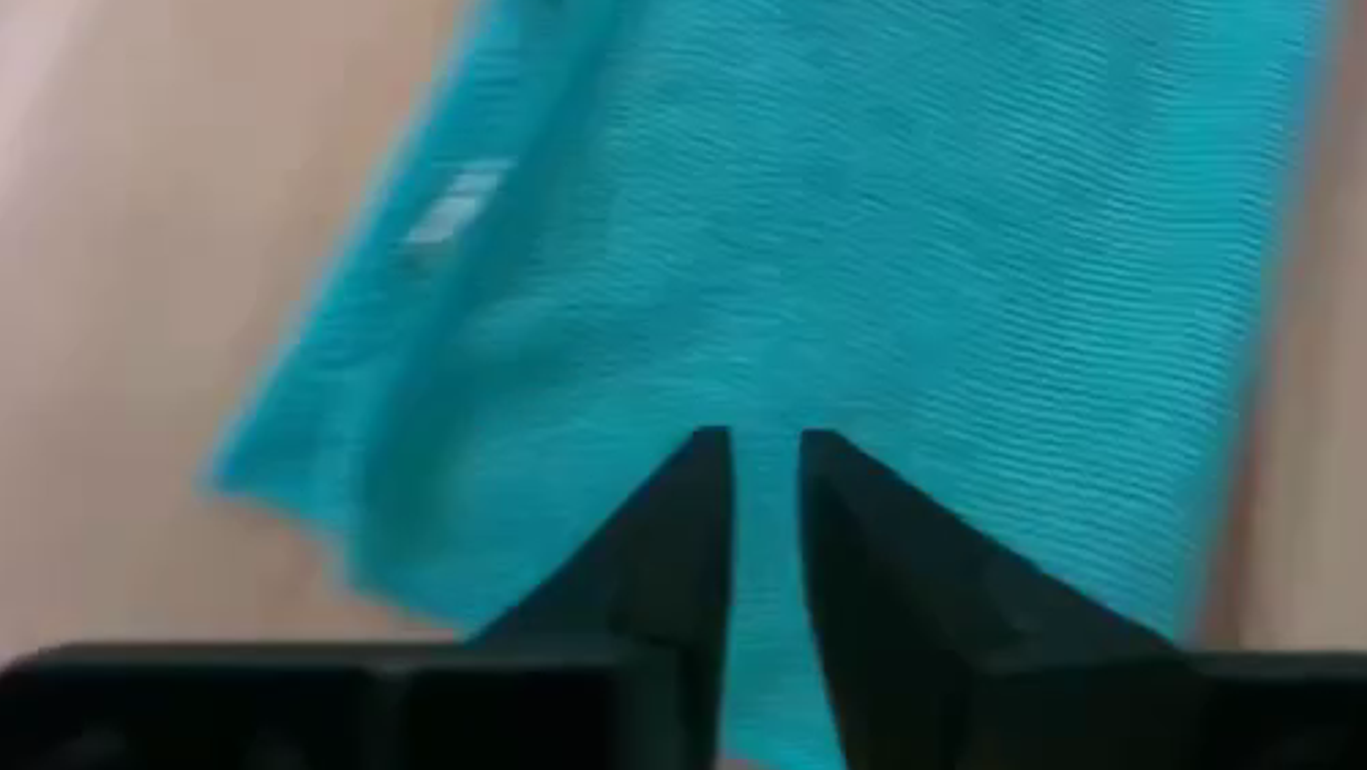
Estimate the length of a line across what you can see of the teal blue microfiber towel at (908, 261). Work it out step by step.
Real span ≈ 15.2 cm
Endpoints: (412, 144), (1254, 344)
Apparent span = √((1254 − 412)² + (344 − 144)²) = 865 px
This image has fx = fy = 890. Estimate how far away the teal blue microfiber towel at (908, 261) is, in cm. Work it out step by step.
Depth = focal length × real span ÷ apparent span = 890 × 15.2 ÷ 865 = 15.6 cm
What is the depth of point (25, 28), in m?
0.148
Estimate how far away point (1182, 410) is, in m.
0.153
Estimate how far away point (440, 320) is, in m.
0.143
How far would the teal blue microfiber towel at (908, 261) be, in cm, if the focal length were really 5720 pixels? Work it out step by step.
Depth = focal length × real span ÷ apparent span = 5720 × 15.2 ÷ 865 = 100.5 cm
